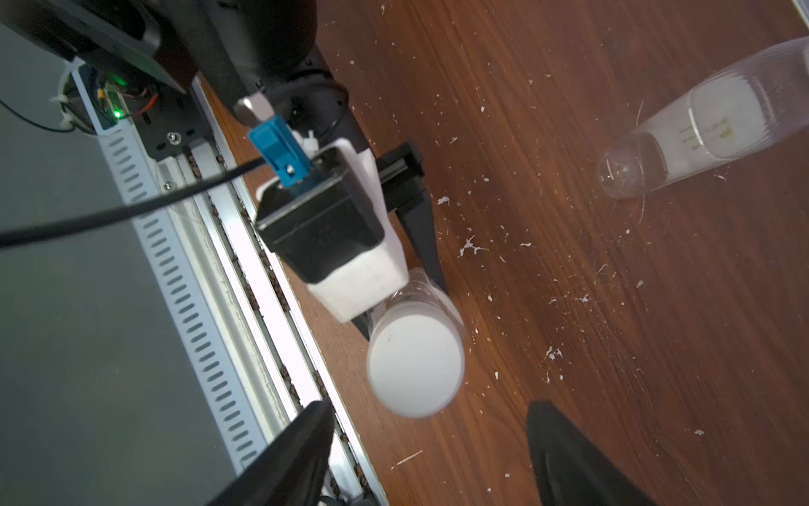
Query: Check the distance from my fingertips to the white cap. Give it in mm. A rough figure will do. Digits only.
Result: 22
